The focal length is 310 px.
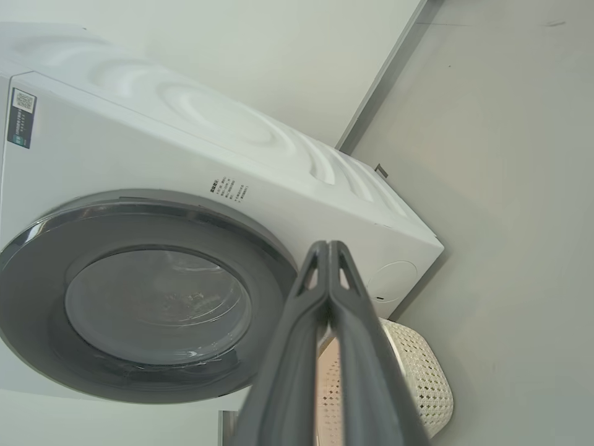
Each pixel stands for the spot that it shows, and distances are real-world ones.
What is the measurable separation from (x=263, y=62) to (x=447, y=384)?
32.62 inches

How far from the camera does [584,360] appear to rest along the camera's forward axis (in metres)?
0.319

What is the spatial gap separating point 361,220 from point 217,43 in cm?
64.3

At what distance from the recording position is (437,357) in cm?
49.3

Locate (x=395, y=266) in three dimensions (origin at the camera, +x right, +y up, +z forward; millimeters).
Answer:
(162, -71, 496)

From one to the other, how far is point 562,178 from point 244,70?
75.1 cm

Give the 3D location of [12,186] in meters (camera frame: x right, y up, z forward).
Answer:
(-0.308, 0.039, 0.337)

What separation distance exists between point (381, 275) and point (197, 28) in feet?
2.398

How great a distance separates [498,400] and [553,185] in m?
0.322

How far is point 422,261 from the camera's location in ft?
1.633

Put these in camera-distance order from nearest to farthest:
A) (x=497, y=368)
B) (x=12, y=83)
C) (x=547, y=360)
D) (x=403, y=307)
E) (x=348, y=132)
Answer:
(x=12, y=83) < (x=547, y=360) < (x=497, y=368) < (x=403, y=307) < (x=348, y=132)

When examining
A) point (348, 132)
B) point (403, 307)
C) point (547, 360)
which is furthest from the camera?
point (348, 132)

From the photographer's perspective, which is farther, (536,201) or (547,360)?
(536,201)

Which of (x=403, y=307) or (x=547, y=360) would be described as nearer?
(x=547, y=360)

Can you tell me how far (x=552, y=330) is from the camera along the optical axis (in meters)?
0.349

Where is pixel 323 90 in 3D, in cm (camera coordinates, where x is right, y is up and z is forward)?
(7.5, 38.0, 87.0)

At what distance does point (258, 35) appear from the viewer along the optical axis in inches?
30.58

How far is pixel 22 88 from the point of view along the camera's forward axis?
290 mm

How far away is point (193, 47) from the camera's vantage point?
778 mm

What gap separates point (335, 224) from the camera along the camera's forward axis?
0.425 m

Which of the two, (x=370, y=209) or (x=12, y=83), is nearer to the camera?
(x=12, y=83)

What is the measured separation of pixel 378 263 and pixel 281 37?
0.642 meters

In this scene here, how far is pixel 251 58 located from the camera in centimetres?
80.7
